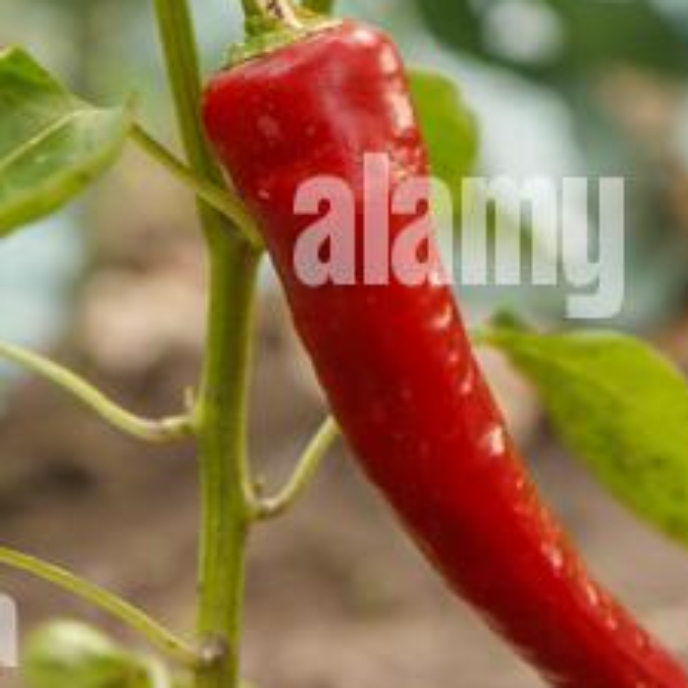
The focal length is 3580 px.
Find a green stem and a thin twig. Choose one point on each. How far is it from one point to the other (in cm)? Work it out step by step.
Green stem: at (209, 451), depth ≈ 45.9 cm
Thin twig: at (197, 184), depth ≈ 43.4 cm
Difference in the image plane ≈ 3.3 cm
Depth difference = 45.9 − 43.4 = 2.5 cm
Distance = √(difference in the image plane² + depth difference²) = √(3.3² + 2.5²) = 4.1 cm
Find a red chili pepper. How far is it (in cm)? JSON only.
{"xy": [457, 420], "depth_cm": 43.8}
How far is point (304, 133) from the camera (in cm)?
42.4
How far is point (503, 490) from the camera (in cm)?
44.5
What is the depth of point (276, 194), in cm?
42.5
